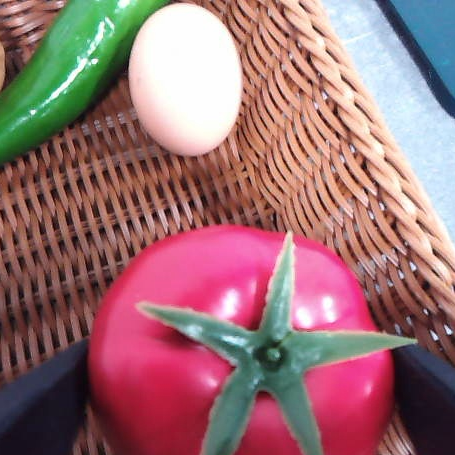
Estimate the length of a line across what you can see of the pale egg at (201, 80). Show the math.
Real span ≈ 4.3 cm
Opposite edges: (128, 80), (242, 80)
Span in pixels = 242 − 128 = 114 px
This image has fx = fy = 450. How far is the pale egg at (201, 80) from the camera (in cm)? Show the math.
Depth = focal length × real span / span in pixels = 450 × 4.3 / 114 = 17.0 cm
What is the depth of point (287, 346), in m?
0.094
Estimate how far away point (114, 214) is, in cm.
18.7
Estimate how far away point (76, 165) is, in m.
0.196
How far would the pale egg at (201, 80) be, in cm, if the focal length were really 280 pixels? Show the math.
Depth = focal length × real span / span in pixels = 280 × 4.3 / 114 = 10.6 cm
